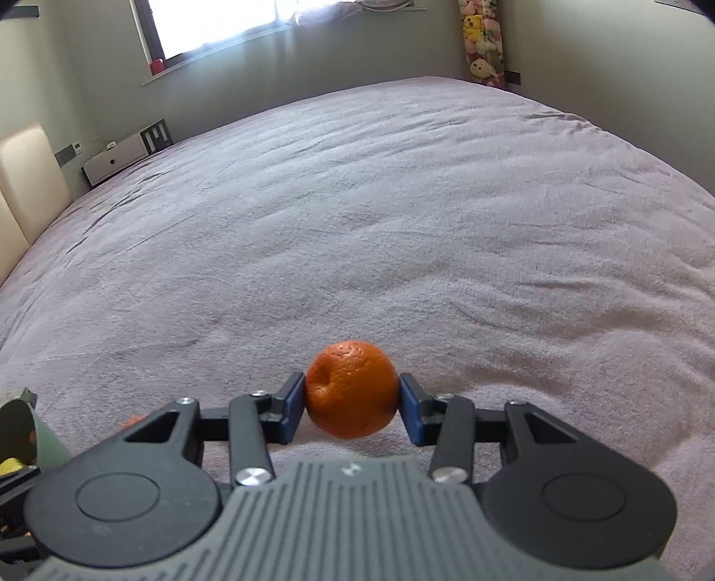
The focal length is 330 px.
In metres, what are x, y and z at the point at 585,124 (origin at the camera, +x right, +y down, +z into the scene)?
(0.541, -0.411, 0.556)

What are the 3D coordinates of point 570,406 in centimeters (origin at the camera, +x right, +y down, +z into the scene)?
(14.1, 6.7, 17.6)

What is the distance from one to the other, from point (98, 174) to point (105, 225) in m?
1.216

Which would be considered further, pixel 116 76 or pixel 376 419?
pixel 116 76

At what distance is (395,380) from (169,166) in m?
1.081

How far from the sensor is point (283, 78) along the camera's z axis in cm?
164.5

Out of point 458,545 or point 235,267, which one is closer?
point 458,545

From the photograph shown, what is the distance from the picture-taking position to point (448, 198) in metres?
0.377

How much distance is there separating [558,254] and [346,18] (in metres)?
2.025

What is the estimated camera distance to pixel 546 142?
48.3 centimetres

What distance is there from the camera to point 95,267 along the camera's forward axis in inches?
19.63

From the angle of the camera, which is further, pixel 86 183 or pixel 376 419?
pixel 86 183

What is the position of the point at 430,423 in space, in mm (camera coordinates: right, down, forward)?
(23, 36, 94)

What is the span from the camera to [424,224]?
34.4cm

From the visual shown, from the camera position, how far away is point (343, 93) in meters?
1.083

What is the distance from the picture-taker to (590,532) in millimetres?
35

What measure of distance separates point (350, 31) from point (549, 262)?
79.20 inches

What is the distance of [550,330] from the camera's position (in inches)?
8.58

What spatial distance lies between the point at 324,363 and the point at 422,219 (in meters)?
0.267

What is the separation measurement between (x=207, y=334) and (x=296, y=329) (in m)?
0.095

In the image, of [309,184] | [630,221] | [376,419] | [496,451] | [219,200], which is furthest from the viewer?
[219,200]

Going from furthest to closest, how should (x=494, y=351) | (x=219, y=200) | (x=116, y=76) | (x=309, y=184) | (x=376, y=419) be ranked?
(x=116, y=76) → (x=219, y=200) → (x=309, y=184) → (x=494, y=351) → (x=376, y=419)

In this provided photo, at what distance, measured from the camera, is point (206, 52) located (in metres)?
1.445
